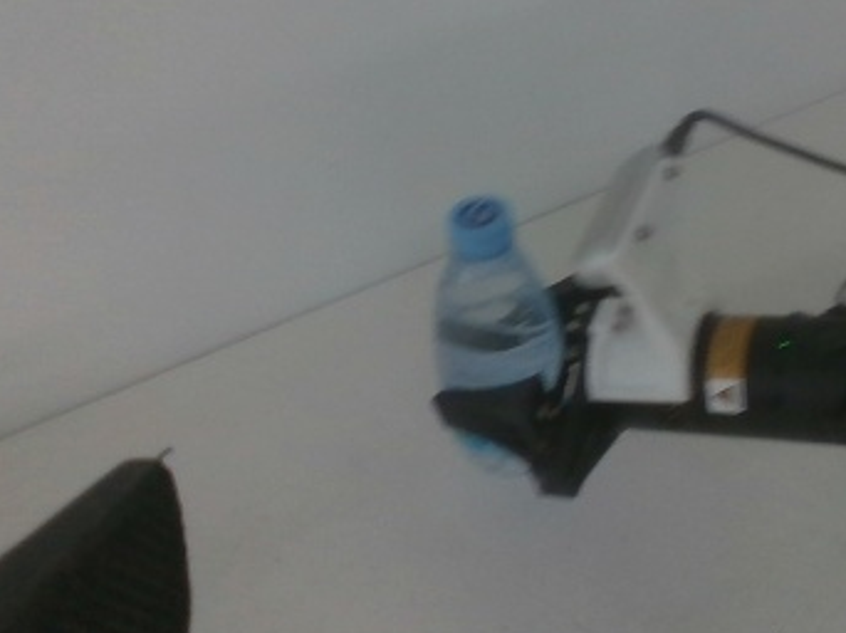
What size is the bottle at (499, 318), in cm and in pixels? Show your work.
True span ~ 8.8 cm
Edges: (499, 199), (499, 386)
Apparent span = 386 - 199 = 187 px
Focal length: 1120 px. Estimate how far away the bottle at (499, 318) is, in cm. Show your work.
Depth = focal length * true span / apparent span = 1120 * 8.8 / 187 = 52.7 cm
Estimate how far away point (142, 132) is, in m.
0.642
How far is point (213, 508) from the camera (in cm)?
65.0
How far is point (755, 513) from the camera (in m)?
0.608
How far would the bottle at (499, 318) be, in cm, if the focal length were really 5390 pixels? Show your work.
Depth = focal length * true span / apparent span = 5390 * 8.8 / 187 = 253.6 cm
